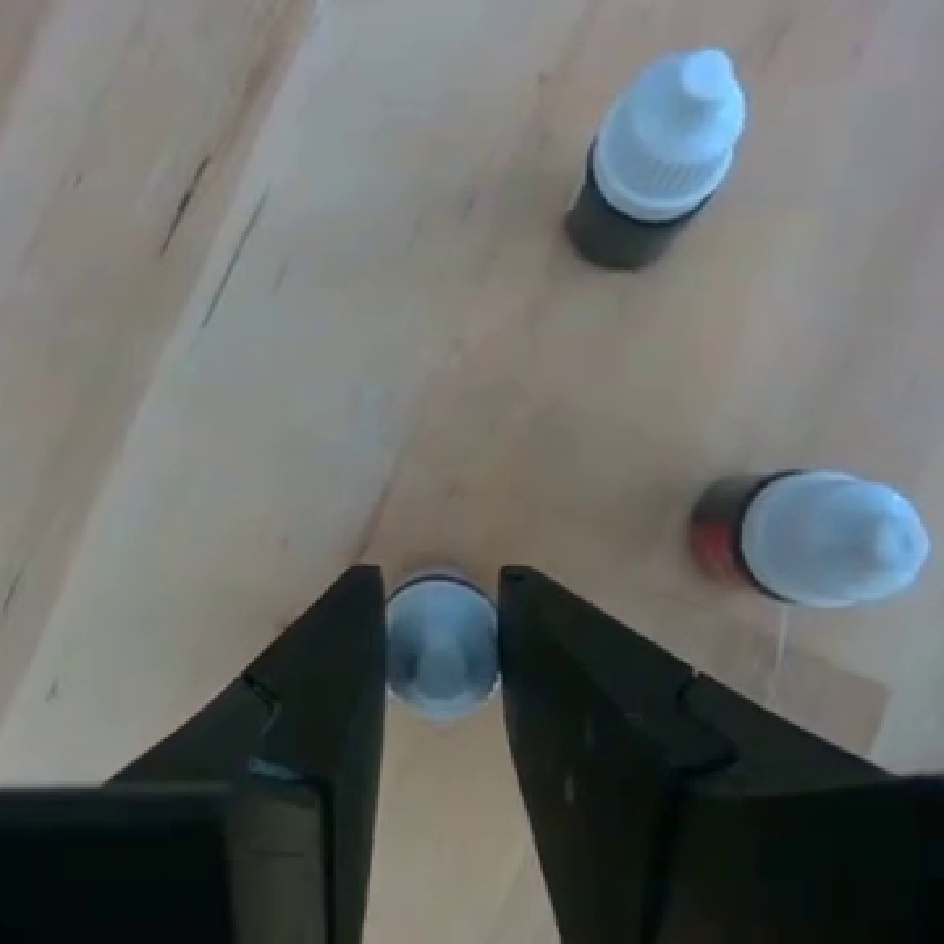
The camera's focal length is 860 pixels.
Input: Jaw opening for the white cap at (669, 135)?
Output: 2.2 cm.
